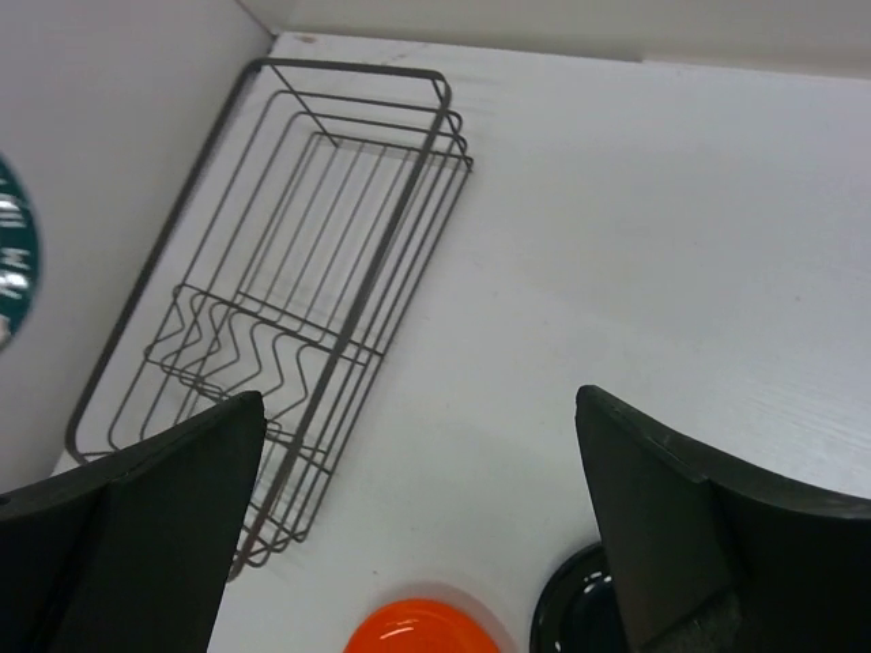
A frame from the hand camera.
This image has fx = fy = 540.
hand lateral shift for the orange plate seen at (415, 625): 1.1 cm left
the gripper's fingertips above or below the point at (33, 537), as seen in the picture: above
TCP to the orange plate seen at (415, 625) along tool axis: 0.5 cm
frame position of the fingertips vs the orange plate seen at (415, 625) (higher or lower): higher
